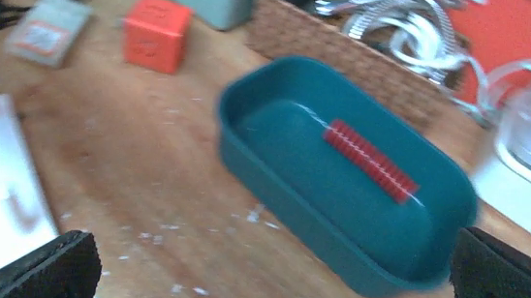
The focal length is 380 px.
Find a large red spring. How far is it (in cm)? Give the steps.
Position in the image: (346, 140)
Edges: (329, 125), (410, 195)
Span in the image = √((410 - 329)² + (195 - 125)²) = 107 px
Physical span ≈ 10.9 cm
Distance from the camera = focal length · physical span / span in the image = 380 · 10.9 / 107 = 38.7 cm
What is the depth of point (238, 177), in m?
0.35
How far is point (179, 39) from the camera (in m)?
0.40
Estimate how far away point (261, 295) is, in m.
0.30
